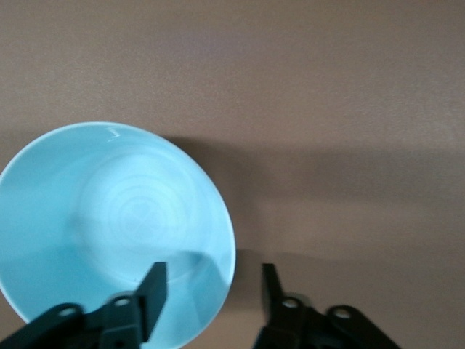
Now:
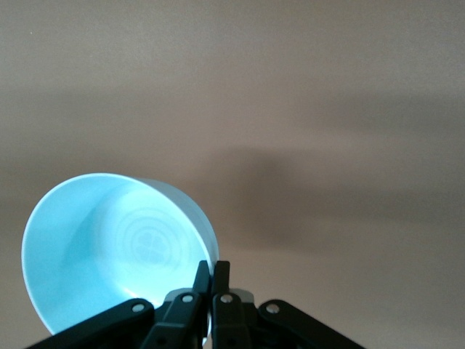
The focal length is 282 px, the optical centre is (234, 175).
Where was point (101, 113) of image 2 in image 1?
out of view
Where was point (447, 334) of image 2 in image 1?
out of view
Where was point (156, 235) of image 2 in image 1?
moved
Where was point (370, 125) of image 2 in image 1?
[410, 224]
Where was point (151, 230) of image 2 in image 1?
moved
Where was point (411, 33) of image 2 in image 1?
out of view
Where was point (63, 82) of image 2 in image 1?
out of view
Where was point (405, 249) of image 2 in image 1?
out of view
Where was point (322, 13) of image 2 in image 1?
[331, 45]
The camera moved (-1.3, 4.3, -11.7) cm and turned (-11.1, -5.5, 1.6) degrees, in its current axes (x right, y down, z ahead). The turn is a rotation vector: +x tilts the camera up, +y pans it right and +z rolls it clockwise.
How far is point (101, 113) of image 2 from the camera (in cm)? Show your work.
In image 1: out of view, so can't triangulate
Estimated depth ≈ 30.8 cm
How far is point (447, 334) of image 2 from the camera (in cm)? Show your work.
In image 1: out of view, so can't triangulate
Estimated depth ≈ 32.6 cm
